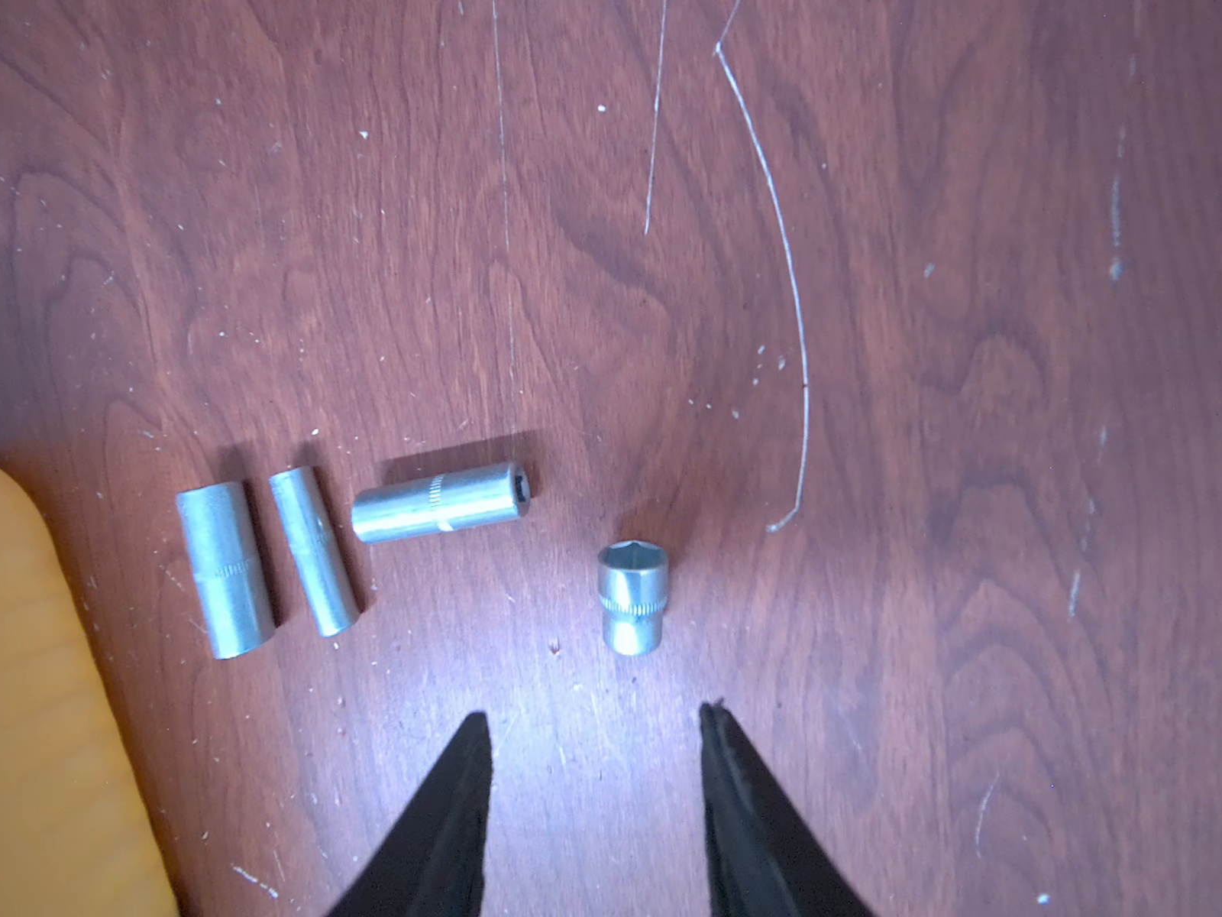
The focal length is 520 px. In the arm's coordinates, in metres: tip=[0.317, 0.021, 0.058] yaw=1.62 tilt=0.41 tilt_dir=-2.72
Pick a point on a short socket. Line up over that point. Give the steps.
Short socket: at (632, 608)
Going straight down, the gripper lands at: (632, 657)
Offset right in the picture ≈ 0.000 m
Offset up in the picture ≈ 0.013 m
Picture right, in the arm's axes = (cos(yaw), sin(yaw)) = (cos(1.62), sin(1.62)) = (-0.049, 0.999)
Picture up, in the arm's axes = (-sin(yaw), cos(yaw)) = (-0.999, -0.049)
Move = offset right · picture right + offset up · picture up = 0.000 · (-0.049, 0.999) + 0.013 · (-0.999, -0.049) = (-0.013, -0.001) m
Target = tip + move = (0.317, 0.021) + (-0.013, -0.001) = (0.304, 0.020) m
Distance to move = √((-0.013)² + (-0.001)²) = 0.013 m
Already lined up (within 0.02 m)? 0.013 < 0.02, so yes
